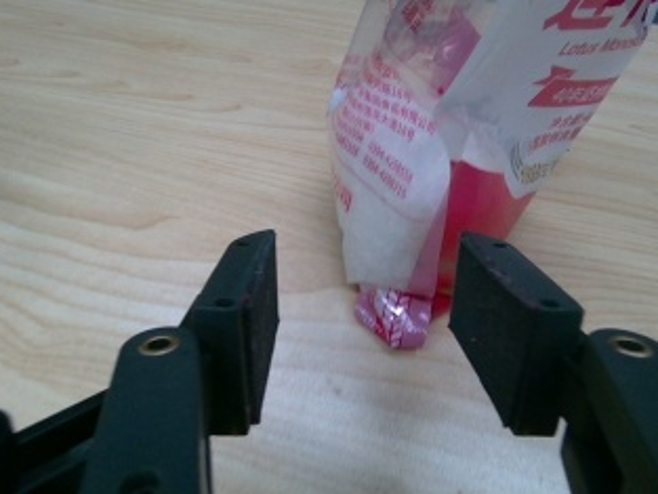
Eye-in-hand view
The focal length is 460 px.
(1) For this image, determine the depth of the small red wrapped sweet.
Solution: 6 inches.
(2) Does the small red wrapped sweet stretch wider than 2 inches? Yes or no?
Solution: No.
